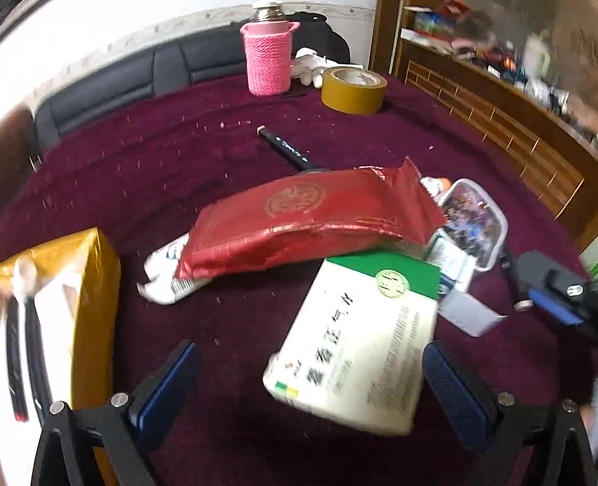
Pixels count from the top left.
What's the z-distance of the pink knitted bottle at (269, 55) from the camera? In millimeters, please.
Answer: Approx. 359 millimeters
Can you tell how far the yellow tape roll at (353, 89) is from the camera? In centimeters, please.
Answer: Approx. 34.5 centimeters
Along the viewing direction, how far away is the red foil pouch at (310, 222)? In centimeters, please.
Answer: Approx. 14.3 centimeters
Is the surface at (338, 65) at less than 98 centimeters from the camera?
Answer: Yes
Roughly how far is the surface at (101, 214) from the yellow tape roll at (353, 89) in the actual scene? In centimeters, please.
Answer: Approx. 37.9 centimeters
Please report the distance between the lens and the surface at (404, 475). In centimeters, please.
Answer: Approx. 10.1 centimeters
